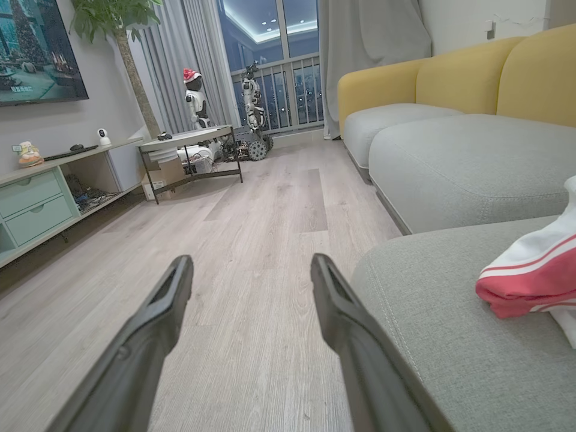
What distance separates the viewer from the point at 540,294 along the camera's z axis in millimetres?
289

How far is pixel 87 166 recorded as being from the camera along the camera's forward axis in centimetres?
199.8

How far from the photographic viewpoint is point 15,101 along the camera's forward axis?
1613mm

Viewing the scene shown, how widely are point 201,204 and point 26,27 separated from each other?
1635 millimetres

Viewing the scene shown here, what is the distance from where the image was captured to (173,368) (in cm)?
76.0

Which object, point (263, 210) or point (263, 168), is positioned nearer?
point (263, 210)

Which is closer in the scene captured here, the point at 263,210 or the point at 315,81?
the point at 263,210

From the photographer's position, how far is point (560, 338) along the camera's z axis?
0.976ft

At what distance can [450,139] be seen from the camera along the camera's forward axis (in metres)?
1.087

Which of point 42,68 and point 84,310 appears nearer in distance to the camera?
point 84,310

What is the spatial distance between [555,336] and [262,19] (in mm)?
4013

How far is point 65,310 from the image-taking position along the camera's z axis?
3.531ft

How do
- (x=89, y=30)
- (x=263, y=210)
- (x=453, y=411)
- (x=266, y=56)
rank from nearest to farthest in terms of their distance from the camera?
1. (x=453, y=411)
2. (x=263, y=210)
3. (x=89, y=30)
4. (x=266, y=56)

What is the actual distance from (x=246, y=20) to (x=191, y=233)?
3.046 metres

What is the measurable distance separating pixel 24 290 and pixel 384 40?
3479 millimetres

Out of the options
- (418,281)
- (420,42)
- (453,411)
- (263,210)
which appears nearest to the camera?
(453,411)

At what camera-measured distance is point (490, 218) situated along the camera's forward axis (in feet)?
2.184

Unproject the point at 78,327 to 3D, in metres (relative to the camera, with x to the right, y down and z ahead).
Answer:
(-0.728, 0.394, 0.965)

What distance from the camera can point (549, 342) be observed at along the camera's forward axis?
29.5cm

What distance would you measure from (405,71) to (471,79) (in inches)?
37.70

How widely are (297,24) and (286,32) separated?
0.480 ft

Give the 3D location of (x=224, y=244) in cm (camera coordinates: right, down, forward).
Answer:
(-30.2, 13.9, 140.3)

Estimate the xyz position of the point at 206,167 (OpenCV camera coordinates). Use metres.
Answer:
(-0.807, -0.475, 2.932)
